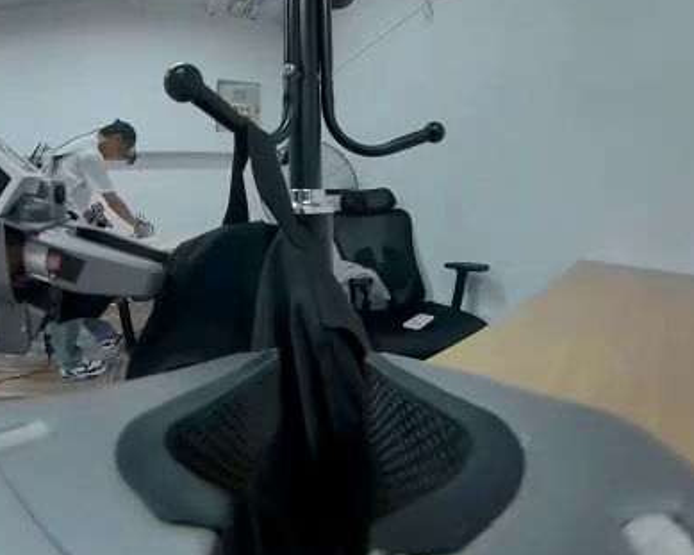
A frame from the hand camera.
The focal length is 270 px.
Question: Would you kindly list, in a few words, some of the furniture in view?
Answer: Coat stand, office chair, wooden table

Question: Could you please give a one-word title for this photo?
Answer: Workspace

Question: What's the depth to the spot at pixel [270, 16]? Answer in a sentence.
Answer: Seen from the camera, the spot at pixel [270, 16] lies at a depth of 1.94 metres.

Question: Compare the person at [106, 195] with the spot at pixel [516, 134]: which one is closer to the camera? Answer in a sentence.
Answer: For the person at [106, 195] versus the spot at pixel [516, 134], closer to the camera is the spot at pixel [516, 134].

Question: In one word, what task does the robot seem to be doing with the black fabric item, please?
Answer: Hanging

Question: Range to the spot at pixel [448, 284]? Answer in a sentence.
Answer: The photo places the spot at pixel [448, 284] at a depth of 1.41 metres.

